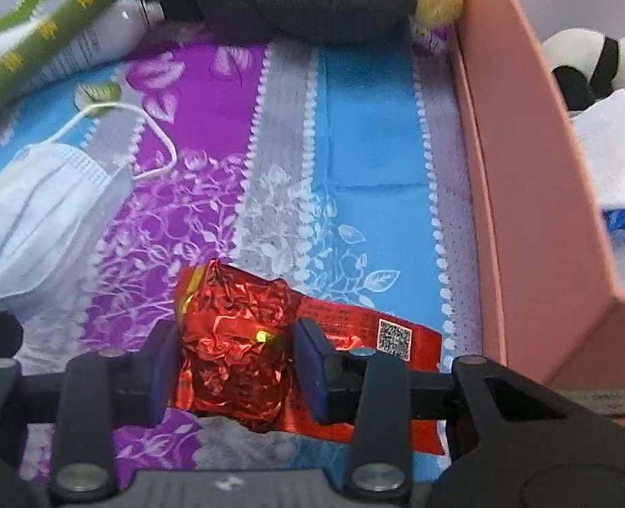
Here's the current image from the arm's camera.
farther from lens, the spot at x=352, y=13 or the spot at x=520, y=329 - The spot at x=352, y=13
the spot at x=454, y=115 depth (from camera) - 33 centimeters
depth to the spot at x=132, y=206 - 29 centimeters
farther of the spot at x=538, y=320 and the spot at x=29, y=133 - The spot at x=29, y=133
